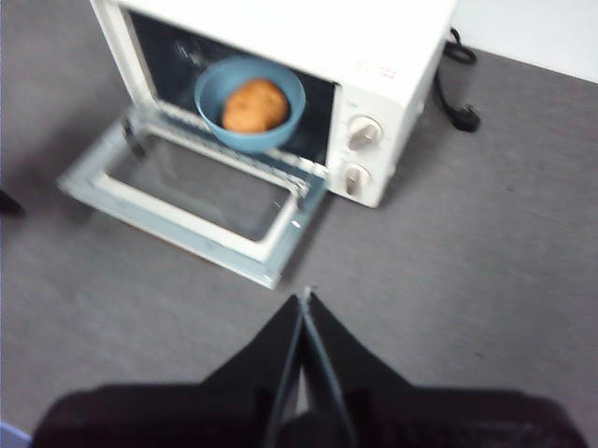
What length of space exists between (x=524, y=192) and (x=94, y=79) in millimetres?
670

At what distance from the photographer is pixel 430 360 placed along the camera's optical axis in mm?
468

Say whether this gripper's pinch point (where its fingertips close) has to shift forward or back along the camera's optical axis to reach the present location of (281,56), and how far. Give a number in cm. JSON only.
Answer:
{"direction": "forward", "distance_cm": 27.2}

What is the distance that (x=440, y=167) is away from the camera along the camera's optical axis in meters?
0.611

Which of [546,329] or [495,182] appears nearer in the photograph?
[546,329]

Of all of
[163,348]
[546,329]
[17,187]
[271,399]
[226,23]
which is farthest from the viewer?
[17,187]

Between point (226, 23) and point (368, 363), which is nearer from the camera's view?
point (368, 363)

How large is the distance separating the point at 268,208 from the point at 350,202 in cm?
11.2

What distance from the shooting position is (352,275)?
0.517 m

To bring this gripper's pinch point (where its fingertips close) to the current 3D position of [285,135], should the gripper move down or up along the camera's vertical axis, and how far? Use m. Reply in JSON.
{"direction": "up", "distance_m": 0.122}

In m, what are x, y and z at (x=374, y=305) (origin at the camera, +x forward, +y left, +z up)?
(0.499, -0.080, -0.099)

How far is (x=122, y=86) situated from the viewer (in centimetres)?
66.5

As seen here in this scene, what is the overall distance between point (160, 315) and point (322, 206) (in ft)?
0.801

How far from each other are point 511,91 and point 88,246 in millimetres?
679

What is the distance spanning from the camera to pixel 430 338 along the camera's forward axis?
0.481 metres

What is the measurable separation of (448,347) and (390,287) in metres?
0.093

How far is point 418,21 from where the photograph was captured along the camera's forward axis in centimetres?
44.3

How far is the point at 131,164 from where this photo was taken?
1.935ft

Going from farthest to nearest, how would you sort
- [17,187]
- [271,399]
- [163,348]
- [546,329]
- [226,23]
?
[17,187]
[546,329]
[163,348]
[226,23]
[271,399]

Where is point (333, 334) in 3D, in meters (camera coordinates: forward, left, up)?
(0.101, -0.006, -0.027)

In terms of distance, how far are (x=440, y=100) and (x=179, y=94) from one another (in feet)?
1.306

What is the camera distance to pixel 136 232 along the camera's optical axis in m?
0.535

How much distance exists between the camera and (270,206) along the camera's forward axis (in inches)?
22.28

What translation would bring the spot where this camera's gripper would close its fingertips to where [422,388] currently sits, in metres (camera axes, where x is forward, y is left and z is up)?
(-0.076, -0.016, 0.003)

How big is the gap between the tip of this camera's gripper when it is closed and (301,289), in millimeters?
377

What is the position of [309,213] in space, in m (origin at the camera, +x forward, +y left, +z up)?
(0.510, -0.004, 0.011)
